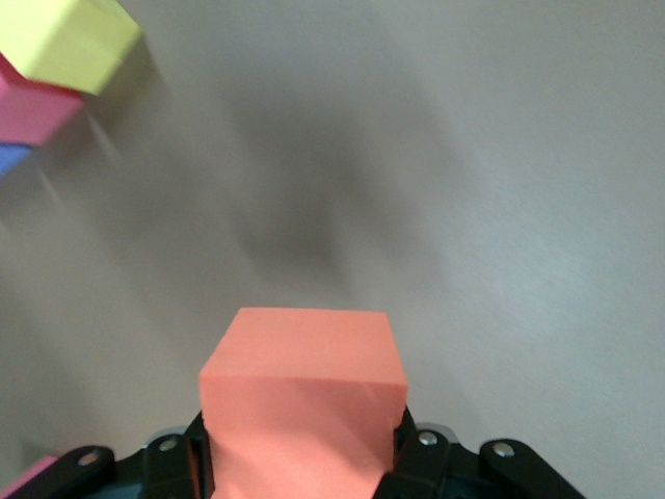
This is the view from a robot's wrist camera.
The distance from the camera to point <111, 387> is 0.369 m.
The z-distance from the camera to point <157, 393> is 0.358 m.
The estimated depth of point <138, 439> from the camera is 0.376 m.
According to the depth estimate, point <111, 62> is 0.293 m from the camera.
